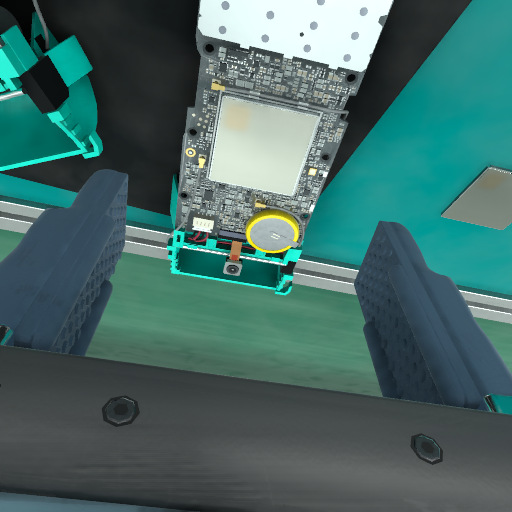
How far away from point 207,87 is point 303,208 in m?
0.067

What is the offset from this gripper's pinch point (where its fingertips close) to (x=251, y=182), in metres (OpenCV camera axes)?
(0.000, -0.023, 0.033)

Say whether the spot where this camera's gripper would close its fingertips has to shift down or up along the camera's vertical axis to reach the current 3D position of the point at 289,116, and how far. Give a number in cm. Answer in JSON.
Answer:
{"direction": "up", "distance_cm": 4.3}

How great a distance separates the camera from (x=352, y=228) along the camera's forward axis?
246mm

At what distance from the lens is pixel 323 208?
23.3cm

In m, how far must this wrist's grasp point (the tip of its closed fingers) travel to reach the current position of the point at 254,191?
0.044

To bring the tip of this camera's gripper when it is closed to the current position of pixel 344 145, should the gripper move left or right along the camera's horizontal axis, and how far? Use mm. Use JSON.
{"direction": "right", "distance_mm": 40}

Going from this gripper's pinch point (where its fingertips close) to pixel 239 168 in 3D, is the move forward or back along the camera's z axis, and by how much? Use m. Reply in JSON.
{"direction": "forward", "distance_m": 0.028}

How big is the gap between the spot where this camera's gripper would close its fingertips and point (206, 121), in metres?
0.049

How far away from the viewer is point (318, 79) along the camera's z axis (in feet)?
0.510

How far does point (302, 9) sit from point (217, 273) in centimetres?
14.2

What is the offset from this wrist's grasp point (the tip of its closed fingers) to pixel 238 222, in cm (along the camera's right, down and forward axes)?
(-0.6, -0.8, 5.3)

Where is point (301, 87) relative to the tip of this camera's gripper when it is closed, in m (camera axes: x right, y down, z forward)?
(0.018, -0.052, 0.005)

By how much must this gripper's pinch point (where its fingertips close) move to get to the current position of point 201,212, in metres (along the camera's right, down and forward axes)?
(-0.023, -0.012, 0.049)

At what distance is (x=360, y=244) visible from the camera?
25.8 centimetres

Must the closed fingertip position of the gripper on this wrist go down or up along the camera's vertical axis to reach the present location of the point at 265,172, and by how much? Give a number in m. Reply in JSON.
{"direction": "up", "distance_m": 0.026}

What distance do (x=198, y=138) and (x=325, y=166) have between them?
5.2 cm

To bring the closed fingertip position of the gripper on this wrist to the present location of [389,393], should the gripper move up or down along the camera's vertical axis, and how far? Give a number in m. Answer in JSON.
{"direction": "down", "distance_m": 0.044}

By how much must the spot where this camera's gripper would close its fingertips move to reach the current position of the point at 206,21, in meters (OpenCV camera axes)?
(-0.014, -0.068, -0.009)

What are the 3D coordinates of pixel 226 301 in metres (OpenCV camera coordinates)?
(-0.023, 0.035, 0.345)
